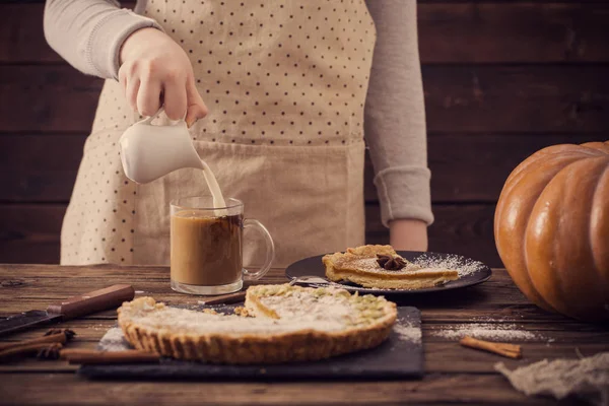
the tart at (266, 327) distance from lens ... 36.6 in.
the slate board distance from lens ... 35.1 in.
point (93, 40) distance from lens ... 53.3 in.
